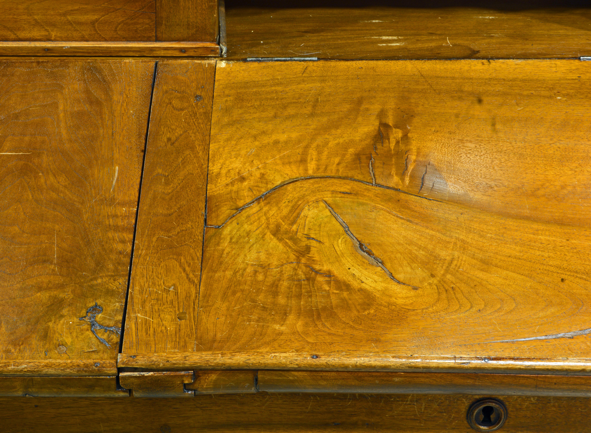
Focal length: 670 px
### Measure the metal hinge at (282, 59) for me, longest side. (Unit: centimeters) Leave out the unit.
6.1

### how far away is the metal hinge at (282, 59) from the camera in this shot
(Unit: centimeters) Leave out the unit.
58.0

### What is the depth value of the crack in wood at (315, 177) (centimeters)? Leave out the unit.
52.0

